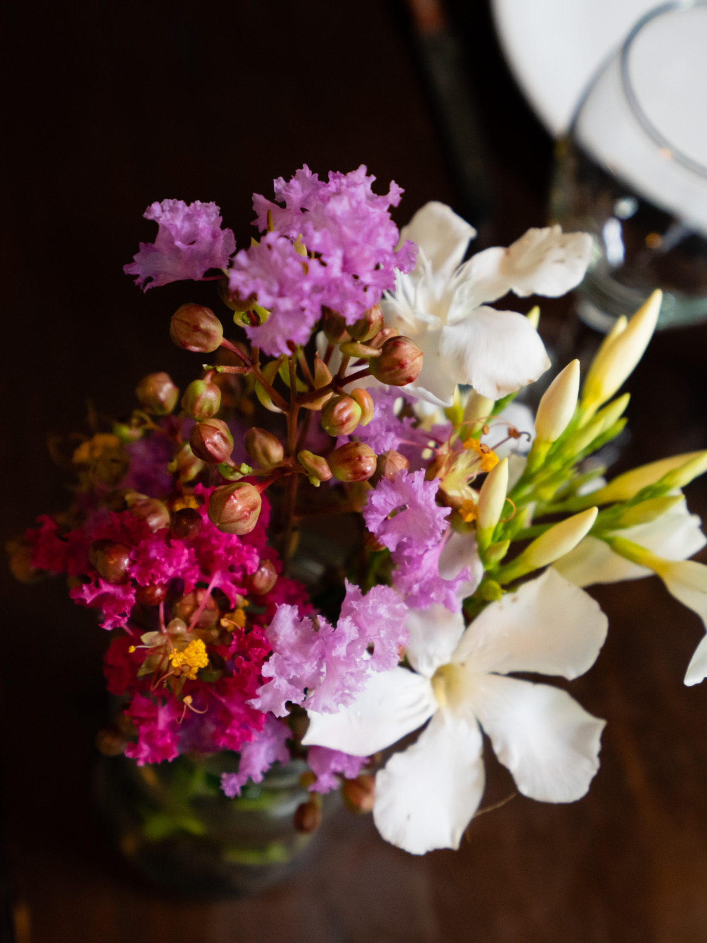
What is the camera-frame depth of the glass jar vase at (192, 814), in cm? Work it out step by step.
Edge pixels: (97, 802), (308, 795)
True size across the line of sight ≈ 8.0 cm
Size in the image = √((308 − 97)² + (802 − 795)²) = 211 px
Focal length ≈ 1000 px
Distance = focal length × true size / size in the image = 1000 × 8.0 / 211 = 37.9 cm
